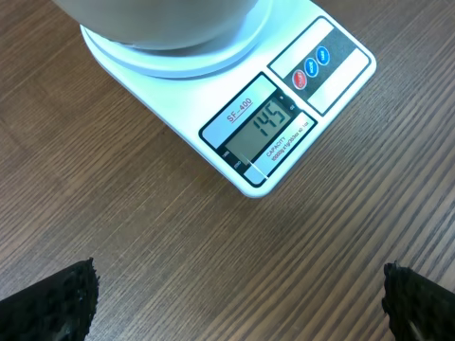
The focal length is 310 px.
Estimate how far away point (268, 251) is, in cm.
20.9
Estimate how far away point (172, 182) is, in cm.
21.8
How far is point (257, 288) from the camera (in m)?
0.202
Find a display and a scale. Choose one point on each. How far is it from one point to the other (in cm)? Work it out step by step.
Display: pixel (270, 118), depth ~ 21.6 cm
Scale: pixel (249, 91), depth ~ 21.8 cm
Offset in the image plane ~ 2.5 cm
Depth offset = 21.8 - 21.6 = 0.2 cm
Straight-line distance = sqrt(offset in the image plane**2 + depth offset**2) = sqrt(2.5**2 + 0.2**2) = 2.5 cm
